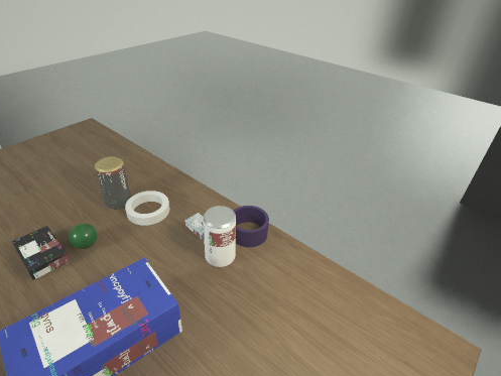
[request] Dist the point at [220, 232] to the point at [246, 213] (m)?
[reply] 0.173 m
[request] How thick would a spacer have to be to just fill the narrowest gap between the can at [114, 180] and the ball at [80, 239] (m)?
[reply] 0.093 m
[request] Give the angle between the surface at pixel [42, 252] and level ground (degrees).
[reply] 0°
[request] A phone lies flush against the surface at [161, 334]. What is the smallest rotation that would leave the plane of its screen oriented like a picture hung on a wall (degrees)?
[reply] 0°
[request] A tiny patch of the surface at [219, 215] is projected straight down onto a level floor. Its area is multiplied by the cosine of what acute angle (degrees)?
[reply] 0°
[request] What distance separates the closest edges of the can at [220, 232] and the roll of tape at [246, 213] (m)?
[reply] 0.019 m
